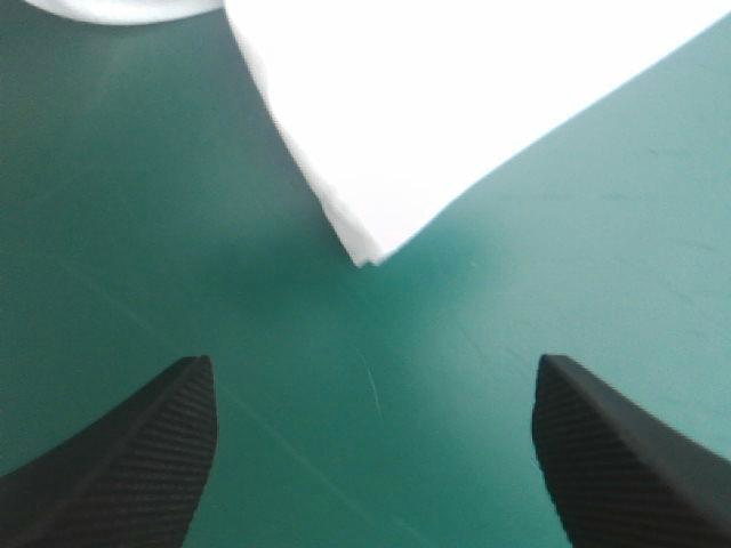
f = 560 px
Input: Figure out whether point column 611, row 21 or point column 672, row 438 is nearer the camera.
Output: Point column 672, row 438, by the look of it.
Input: Give me the depth of point column 323, row 155. (in meters)
Output: It's about 0.172 metres away.
Input: distance point column 154, row 240 and point column 323, row 155
(in meters)
Output: Close to 0.060 metres.
Input: Please report the distance between the lens and point column 316, row 346. (in meters)
Output: Point column 316, row 346 sits about 0.187 metres away.
